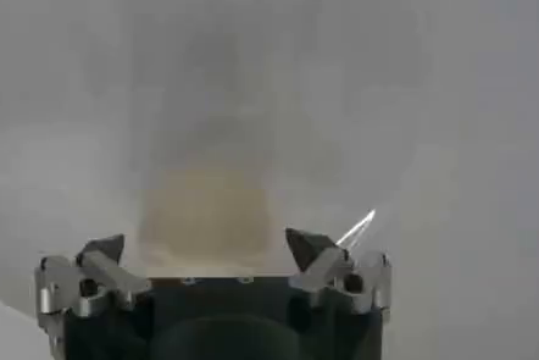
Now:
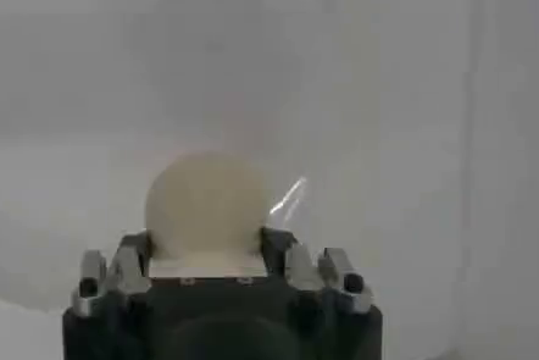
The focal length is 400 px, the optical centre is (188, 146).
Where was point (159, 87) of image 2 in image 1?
[220, 62]
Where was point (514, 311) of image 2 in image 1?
out of view
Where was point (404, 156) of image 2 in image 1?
[506, 159]
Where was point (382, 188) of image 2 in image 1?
[475, 196]
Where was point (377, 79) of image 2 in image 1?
[484, 64]
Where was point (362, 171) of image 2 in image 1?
[454, 175]
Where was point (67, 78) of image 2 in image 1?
[111, 47]
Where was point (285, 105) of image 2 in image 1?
[371, 91]
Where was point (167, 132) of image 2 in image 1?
[227, 118]
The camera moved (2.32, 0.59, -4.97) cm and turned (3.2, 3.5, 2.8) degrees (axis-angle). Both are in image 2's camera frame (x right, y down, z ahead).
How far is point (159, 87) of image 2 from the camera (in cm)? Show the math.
In image 1: (220, 62)
Lens distortion: small
Without the rotation = (220, 62) rotated by (-3.2, -3.5, -2.8) degrees = (192, 84)
Parallax in x = 192 - 159 = 33 px
Pixels from centre = 192 - 188 = 4 px
Depth = (focal length · move right - pixels from centre · move ahead) / parallax = (400 · 2.32 - 4 · (-4.97)) / 33 = (928 - (-19.88)) / 33 = 947.88 / 33 = 28.7 cm
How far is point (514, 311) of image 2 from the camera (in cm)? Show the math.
In image 1: out of view, so can't triangulate
Depth ≈ 36.3 cm
